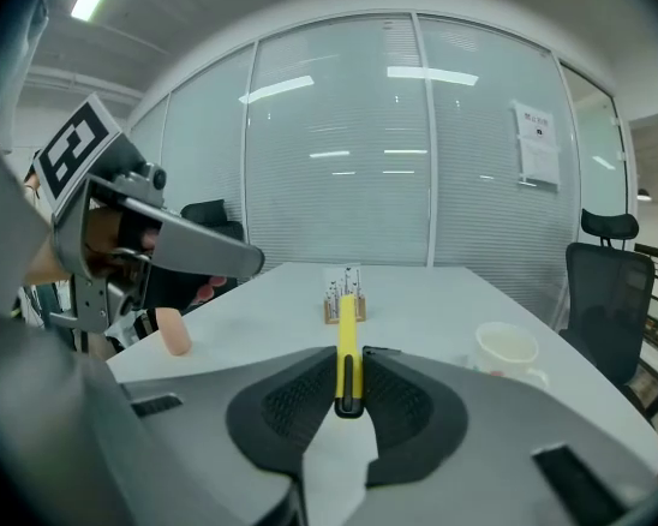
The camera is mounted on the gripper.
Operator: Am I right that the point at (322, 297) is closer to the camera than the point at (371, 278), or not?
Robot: Yes
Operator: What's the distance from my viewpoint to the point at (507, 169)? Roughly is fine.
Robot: 64 cm
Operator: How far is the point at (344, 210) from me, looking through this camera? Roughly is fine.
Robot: 94 cm
